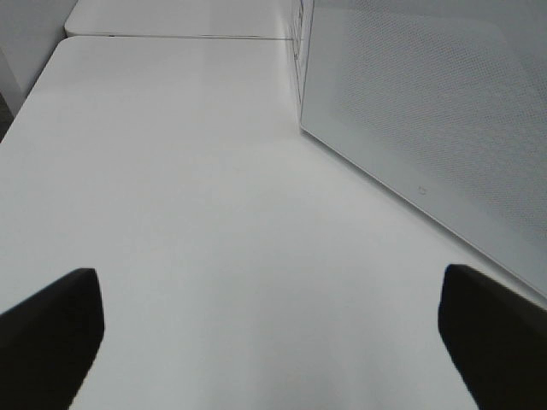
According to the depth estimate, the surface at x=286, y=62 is 65 cm from the camera.
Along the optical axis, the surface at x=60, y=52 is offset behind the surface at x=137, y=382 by 33 cm.
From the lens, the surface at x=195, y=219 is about 43 cm away.
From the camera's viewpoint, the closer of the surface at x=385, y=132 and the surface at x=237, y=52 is the surface at x=385, y=132.
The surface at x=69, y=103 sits 56 cm from the camera.
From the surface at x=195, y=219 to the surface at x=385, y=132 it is 21 cm.
